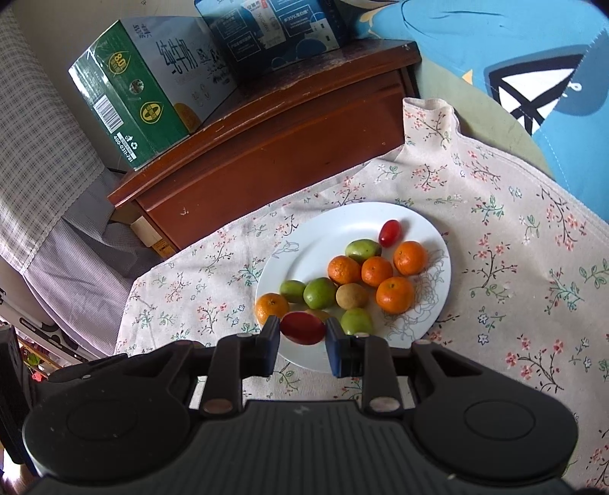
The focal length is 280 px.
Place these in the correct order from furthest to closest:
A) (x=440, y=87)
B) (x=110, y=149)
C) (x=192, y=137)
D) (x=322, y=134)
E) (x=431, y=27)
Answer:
1. (x=110, y=149)
2. (x=322, y=134)
3. (x=192, y=137)
4. (x=440, y=87)
5. (x=431, y=27)

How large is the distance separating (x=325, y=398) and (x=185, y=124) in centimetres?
34.5

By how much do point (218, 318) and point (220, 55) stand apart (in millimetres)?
529

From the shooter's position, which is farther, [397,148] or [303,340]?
[397,148]

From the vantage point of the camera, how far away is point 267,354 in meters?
0.10

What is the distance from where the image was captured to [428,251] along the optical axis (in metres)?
0.26

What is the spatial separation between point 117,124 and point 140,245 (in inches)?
14.24

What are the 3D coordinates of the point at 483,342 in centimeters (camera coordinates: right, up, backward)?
(14.5, -6.8, -18.3)

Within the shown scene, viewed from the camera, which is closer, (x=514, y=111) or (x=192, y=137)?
(x=514, y=111)

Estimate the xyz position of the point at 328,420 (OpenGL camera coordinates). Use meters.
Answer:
(0.006, -0.035, -0.052)

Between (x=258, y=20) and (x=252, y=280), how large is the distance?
1.583 feet

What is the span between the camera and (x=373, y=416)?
0.05 meters

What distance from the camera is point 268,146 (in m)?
0.36

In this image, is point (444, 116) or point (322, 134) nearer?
point (444, 116)

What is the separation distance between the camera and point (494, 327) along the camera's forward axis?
0.18 metres

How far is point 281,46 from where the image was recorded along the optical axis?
43.8 cm

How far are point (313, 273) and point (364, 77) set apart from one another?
24.8cm

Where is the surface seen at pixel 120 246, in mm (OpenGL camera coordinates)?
(-409, 21, -553)

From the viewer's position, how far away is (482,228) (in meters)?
0.26

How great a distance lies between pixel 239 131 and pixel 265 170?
0.248 ft

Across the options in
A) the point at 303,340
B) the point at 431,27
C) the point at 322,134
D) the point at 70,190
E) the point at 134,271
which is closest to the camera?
the point at 303,340

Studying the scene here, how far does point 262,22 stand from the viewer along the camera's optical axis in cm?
40.1

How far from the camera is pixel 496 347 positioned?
0.577 feet
